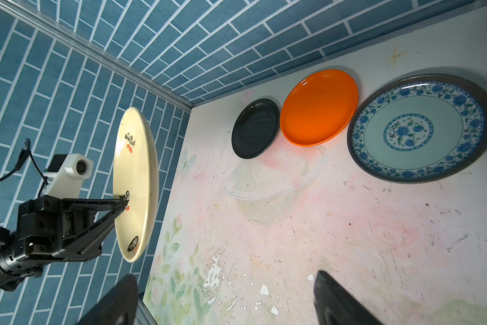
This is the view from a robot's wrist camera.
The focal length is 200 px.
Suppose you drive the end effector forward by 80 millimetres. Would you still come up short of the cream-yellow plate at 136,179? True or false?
true
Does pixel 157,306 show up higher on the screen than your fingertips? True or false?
false
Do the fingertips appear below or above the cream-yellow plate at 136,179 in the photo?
below
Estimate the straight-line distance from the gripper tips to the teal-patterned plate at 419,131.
roughly 354 millimetres
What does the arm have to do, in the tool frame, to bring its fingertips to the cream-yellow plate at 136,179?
98 millimetres to the left, 31 millimetres down and 145 millimetres forward
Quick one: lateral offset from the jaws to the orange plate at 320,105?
202 millimetres to the right
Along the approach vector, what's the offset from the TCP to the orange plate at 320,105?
roughly 352 millimetres
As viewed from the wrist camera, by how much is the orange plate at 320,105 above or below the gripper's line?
8 millimetres up
